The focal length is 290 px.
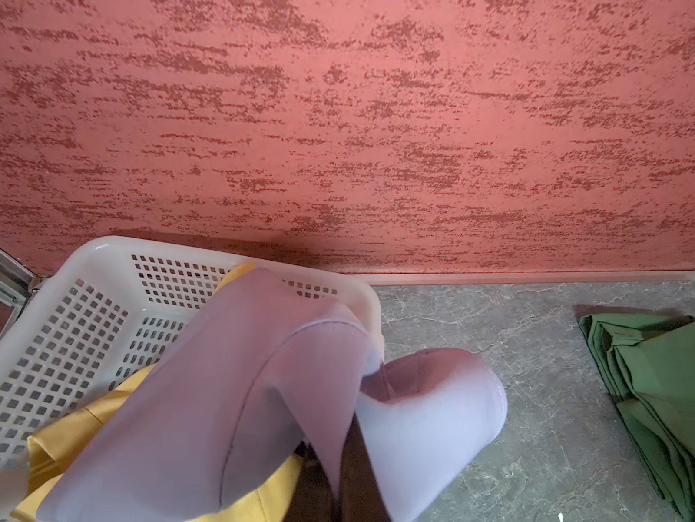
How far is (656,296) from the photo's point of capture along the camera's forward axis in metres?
0.531

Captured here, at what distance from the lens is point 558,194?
38.0 centimetres

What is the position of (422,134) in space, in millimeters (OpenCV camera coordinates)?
(73, -115, 289)

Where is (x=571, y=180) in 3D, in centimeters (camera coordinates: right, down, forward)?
(26.9, -9.1, 36.2)

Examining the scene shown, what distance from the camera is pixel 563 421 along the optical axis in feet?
1.303

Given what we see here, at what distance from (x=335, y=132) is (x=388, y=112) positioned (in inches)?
2.00

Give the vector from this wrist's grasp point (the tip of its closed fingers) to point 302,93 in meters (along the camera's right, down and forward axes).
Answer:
(-0.035, -0.182, 0.151)

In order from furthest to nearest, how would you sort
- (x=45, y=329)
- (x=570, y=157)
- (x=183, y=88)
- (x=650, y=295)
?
(x=650, y=295) > (x=570, y=157) > (x=45, y=329) > (x=183, y=88)

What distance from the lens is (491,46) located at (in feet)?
0.761

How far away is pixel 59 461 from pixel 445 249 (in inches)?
19.45

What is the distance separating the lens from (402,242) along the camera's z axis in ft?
1.418

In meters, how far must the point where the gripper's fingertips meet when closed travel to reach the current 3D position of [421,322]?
0.368

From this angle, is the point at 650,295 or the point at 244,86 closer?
the point at 244,86

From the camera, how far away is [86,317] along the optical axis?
0.320 meters

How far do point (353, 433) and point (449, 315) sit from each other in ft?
1.332

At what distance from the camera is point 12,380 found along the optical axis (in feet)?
0.843

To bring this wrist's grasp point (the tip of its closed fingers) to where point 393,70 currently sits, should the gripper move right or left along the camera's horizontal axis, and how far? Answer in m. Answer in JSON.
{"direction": "right", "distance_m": 0.040}

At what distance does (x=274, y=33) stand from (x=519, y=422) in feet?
1.569

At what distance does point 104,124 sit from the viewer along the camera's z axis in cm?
25.2

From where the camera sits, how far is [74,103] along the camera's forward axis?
23.5 centimetres

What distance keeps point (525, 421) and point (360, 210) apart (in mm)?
333

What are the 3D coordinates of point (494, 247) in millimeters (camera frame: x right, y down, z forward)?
(228, -19, 466)

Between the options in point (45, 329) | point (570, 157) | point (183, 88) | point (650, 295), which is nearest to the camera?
point (183, 88)

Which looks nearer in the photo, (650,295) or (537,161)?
(537,161)

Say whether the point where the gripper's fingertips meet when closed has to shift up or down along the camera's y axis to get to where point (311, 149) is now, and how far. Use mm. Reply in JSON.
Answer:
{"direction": "up", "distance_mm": 154}

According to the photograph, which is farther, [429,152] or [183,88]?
[429,152]

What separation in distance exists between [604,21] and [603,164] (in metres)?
0.168
